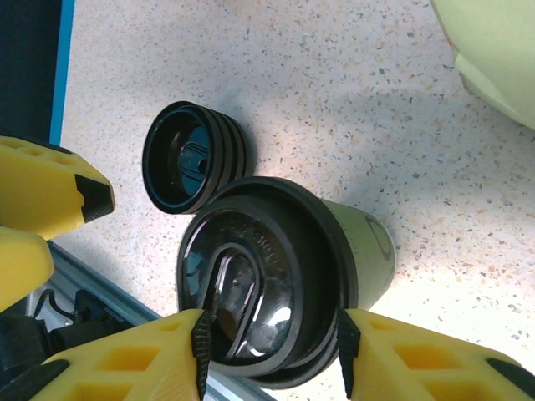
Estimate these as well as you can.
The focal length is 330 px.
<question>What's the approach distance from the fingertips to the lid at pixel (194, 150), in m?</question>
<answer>0.193 m</answer>
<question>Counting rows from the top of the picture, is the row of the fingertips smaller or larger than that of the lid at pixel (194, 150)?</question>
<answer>larger</answer>
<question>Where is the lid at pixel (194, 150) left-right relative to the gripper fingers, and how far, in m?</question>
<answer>0.064 m to the left</answer>
